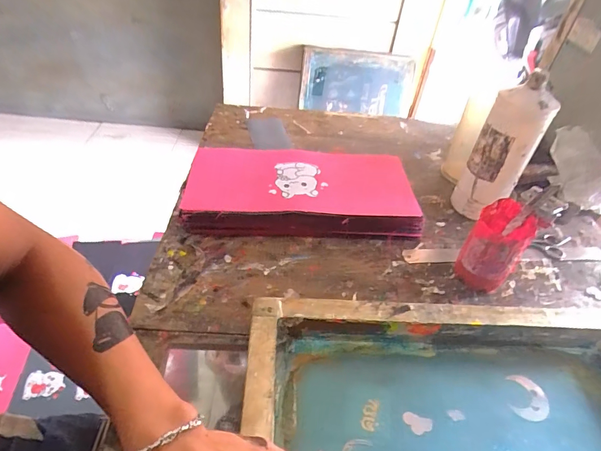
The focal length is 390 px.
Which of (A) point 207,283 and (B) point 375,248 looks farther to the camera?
(B) point 375,248

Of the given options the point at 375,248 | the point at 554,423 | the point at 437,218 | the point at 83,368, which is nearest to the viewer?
the point at 83,368

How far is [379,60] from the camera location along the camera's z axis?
1308mm

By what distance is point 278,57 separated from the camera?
141.0 centimetres

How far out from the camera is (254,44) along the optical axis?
1.60m

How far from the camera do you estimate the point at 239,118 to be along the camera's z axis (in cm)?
83.4

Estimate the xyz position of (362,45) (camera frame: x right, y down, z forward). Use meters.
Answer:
(0.223, -0.643, 1.390)

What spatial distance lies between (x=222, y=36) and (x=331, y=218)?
1.28 meters

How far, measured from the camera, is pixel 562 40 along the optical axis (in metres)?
0.73

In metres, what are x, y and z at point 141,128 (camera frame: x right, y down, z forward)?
(-0.750, -0.460, 1.835)

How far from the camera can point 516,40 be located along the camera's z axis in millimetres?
2179

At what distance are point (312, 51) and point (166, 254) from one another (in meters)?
1.07

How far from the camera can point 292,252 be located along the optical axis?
0.57 m

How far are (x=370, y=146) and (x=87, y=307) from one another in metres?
0.60

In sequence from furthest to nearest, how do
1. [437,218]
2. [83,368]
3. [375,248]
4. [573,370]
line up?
[437,218] > [375,248] > [573,370] > [83,368]

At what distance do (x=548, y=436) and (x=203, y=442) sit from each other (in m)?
0.36

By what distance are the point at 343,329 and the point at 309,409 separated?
0.09 m

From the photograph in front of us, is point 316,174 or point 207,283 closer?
point 207,283

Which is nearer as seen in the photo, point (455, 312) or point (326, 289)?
point (455, 312)

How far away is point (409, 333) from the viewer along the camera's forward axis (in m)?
0.46

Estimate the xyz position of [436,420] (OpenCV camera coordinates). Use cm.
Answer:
(14.1, 20.2, 40.3)

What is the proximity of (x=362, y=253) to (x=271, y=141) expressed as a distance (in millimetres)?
358

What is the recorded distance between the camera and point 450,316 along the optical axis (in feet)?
1.50
